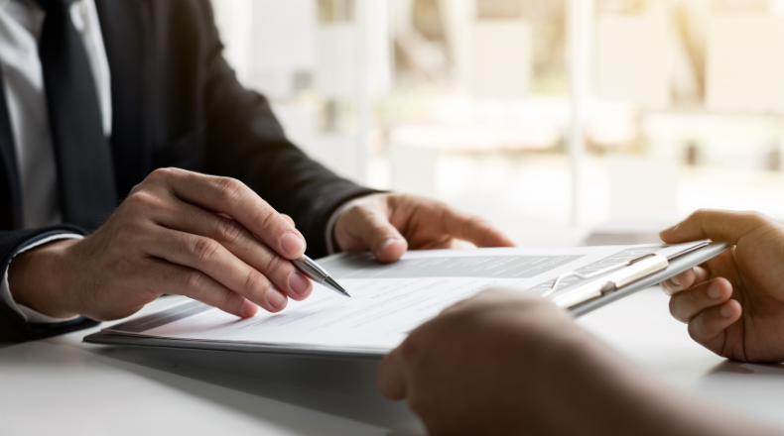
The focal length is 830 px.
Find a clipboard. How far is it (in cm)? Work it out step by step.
Position in the image: (560, 295)
Edge pixels: (83, 340), (728, 246)
Size in the image = √((728 − 83)² + (340 − 246)²) = 652 px
Physical size ≈ 32.3 cm
Depth = focal length × physical size ÷ size in the image = 830 × 32.3 ÷ 652 = 41.1 cm
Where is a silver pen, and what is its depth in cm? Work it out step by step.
Position in the image: (318, 273)
Edge pixels: (295, 259), (350, 295)
Size in the image = √((350 − 295)² + (295 − 259)²) = 66 px
Physical size ≈ 3.9 cm
Depth = focal length × physical size ÷ size in the image = 830 × 3.9 ÷ 66 = 49.0 cm
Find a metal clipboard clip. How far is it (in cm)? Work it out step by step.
Position in the image: (607, 280)
Edge pixels: (543, 296), (667, 259)
Size in the image = √((667 − 543)² + (296 − 259)²) = 129 px
Physical size ≈ 6.4 cm
Depth = focal length × physical size ÷ size in the image = 830 × 6.4 ÷ 129 = 41.2 cm
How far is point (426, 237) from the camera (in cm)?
71.2
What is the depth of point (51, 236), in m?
0.56
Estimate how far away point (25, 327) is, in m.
0.53
